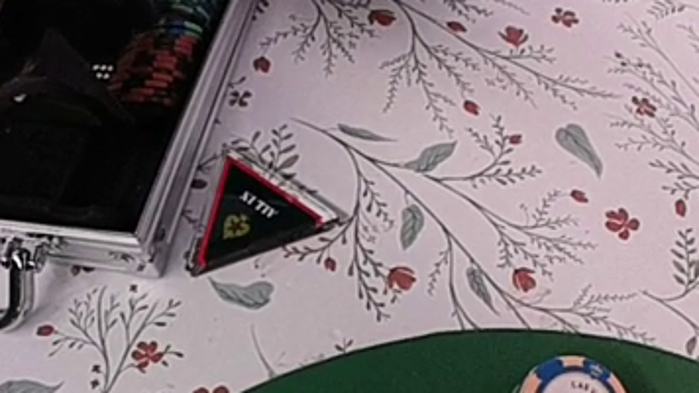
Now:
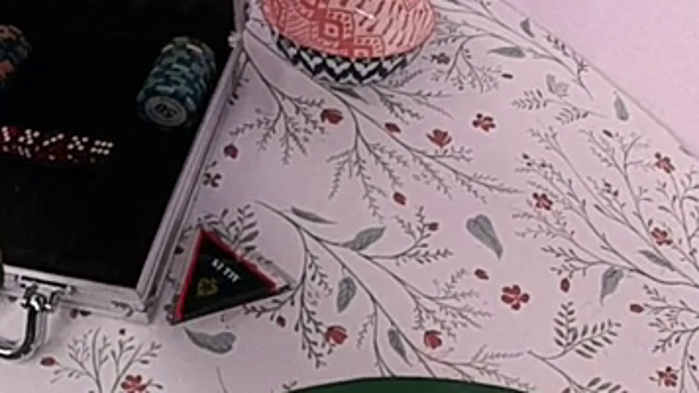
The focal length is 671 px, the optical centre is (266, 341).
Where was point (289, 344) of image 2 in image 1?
[342, 293]
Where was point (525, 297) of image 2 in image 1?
[634, 224]
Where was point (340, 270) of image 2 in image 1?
[403, 196]
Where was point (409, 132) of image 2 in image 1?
[476, 31]
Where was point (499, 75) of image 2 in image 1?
out of view
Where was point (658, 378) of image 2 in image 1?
out of view
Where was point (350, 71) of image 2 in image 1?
out of view
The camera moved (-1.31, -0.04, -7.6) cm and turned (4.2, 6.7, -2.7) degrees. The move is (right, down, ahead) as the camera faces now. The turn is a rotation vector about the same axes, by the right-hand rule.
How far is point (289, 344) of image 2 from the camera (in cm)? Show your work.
Match in image 1: (342, 293)
Lens distortion: small
With the camera's turn undone = (342, 293) rotated by (-4.2, -6.7, 2.7) degrees = (264, 344)
Shift in x = 264 − 289 = -25 px
Pixels from centre = 264 − 266 = -2 px
Depth = (focal length × move right − pixels from centre × move ahead) ÷ shift = (671 × (-1.31) − (-2) × (-7.6)) ÷ (-25) = (-879.01 − 15.2) ÷ (-25) = -894.21 ÷ (-25) = 35.8 cm
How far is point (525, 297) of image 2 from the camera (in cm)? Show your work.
Match in image 1: (634, 224)
Lens distortion: too large to triangulate
Depth ≈ 37.1 cm
